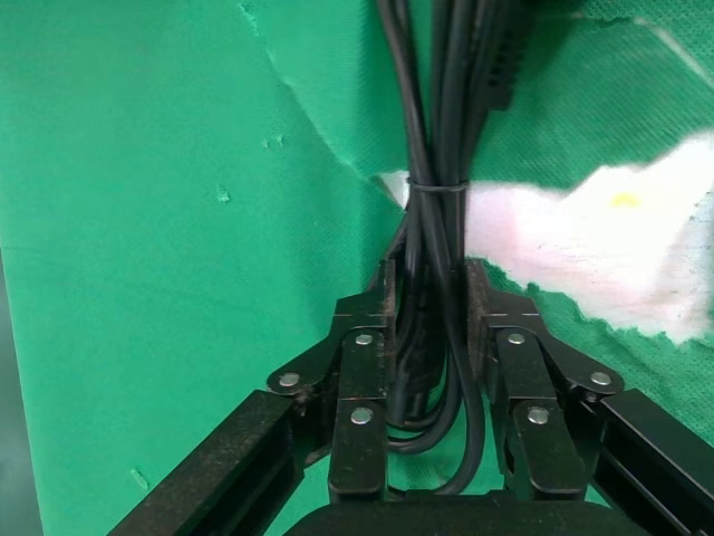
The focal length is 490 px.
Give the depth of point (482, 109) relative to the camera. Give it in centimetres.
14.5cm
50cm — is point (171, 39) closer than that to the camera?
Yes
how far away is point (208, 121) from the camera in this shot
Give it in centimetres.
21.5cm
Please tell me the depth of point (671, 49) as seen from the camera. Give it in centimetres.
13.1cm
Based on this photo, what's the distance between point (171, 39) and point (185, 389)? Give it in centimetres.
16.8cm
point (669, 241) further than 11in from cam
No
